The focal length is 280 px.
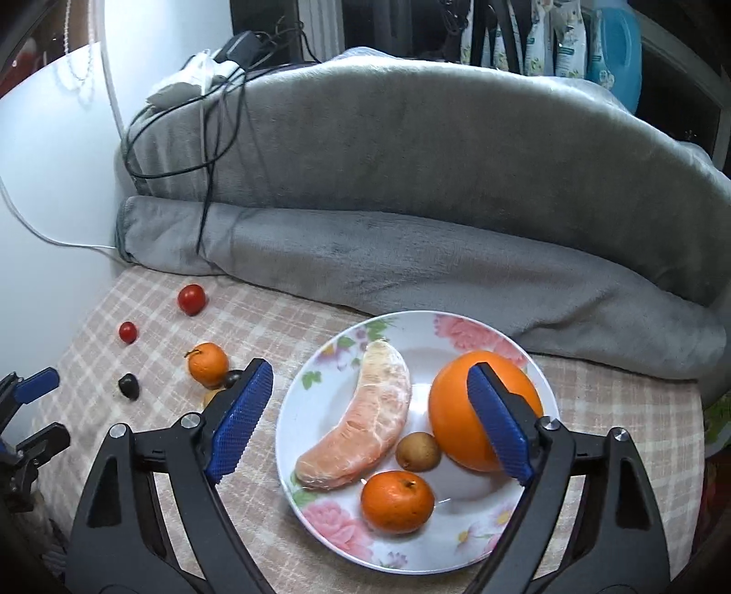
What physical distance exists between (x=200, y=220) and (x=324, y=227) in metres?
0.169

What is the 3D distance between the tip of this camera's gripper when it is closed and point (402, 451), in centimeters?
6.5

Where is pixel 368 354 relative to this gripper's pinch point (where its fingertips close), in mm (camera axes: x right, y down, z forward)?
(0, 9, 62)

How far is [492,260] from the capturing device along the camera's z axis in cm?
20.2

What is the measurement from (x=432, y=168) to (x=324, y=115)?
0.314 ft

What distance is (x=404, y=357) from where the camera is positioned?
0.201 metres

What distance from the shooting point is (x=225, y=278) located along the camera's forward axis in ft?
0.988

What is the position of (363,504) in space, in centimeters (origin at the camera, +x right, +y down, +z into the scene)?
(-0.2, 11.4, 11.7)

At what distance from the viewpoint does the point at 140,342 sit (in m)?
0.239

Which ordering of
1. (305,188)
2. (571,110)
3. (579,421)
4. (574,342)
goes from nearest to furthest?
(571,110) → (579,421) → (574,342) → (305,188)

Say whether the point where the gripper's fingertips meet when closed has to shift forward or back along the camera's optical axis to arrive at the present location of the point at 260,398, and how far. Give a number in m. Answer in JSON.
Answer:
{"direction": "back", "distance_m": 0.031}

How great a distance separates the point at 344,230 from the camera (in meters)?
0.232

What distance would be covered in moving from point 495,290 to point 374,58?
0.219 meters

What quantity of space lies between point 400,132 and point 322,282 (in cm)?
14.1

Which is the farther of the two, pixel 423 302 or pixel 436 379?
pixel 423 302

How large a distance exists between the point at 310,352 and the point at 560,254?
0.728ft

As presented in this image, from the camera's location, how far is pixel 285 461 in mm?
139

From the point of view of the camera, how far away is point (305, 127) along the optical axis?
0.666 feet

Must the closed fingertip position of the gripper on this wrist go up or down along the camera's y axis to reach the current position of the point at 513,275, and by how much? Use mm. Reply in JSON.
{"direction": "up", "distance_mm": 47}

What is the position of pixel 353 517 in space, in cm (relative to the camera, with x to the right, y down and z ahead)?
(-0.8, 13.1, 12.2)

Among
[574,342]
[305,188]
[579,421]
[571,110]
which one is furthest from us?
[305,188]

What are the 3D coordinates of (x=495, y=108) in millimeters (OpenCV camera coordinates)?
(86, -121, 147)

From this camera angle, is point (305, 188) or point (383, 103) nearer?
point (383, 103)

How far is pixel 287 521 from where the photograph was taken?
13.4 centimetres

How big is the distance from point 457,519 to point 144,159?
20.69 inches

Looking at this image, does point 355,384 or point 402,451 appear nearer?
point 402,451

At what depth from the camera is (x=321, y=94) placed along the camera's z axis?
178 mm
